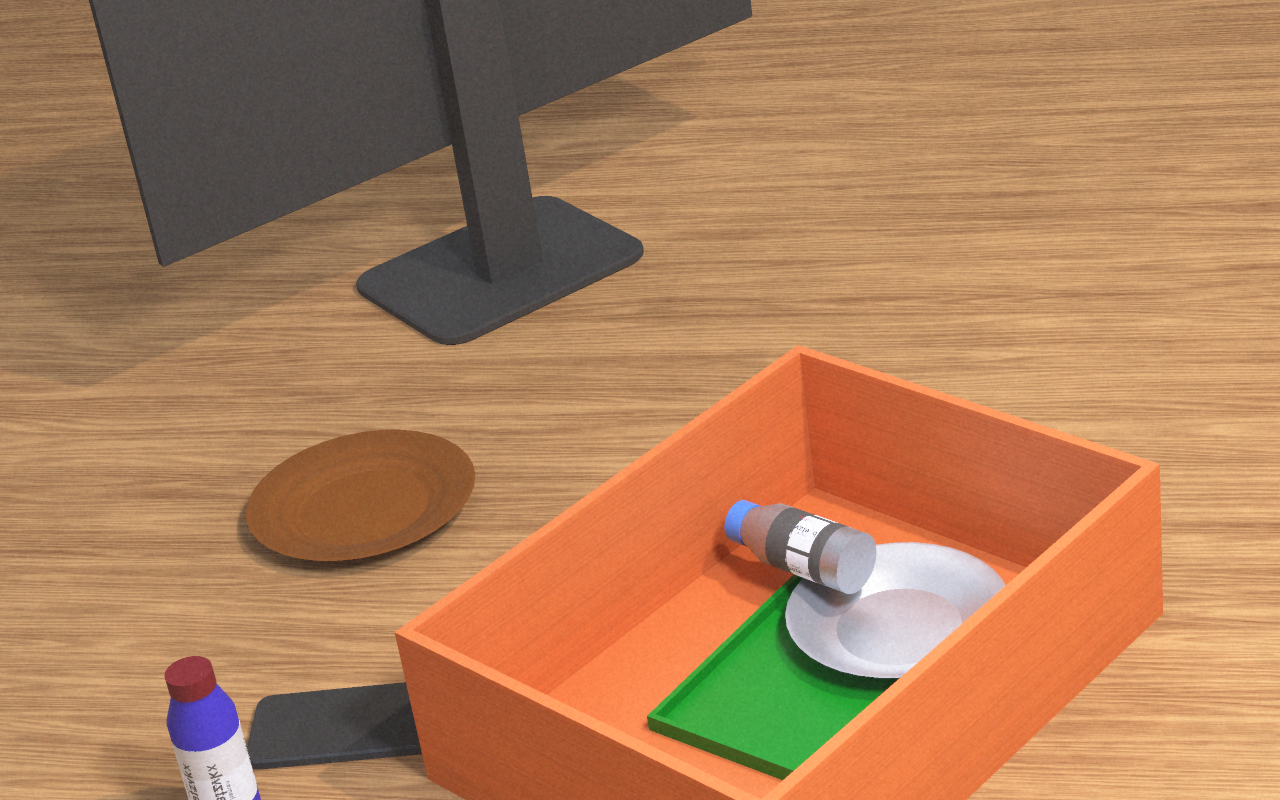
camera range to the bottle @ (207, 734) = 1.51m
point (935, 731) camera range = 1.44m
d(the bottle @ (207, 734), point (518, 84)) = 0.77m
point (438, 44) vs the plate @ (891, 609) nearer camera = the plate @ (891, 609)
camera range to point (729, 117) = 2.37m
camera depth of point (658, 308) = 2.06m
